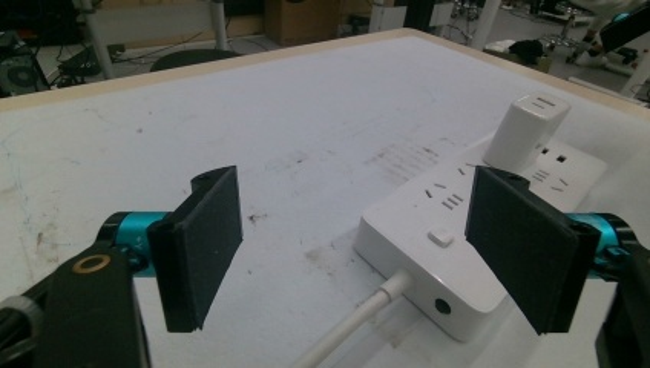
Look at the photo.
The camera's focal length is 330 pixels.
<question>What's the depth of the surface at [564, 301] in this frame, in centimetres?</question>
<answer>about 6.9 cm</answer>
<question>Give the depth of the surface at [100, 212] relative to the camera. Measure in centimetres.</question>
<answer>about 22.1 cm</answer>
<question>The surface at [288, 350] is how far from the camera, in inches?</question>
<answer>about 6.5 in</answer>
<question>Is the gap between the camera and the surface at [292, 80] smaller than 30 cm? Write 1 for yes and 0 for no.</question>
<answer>0</answer>
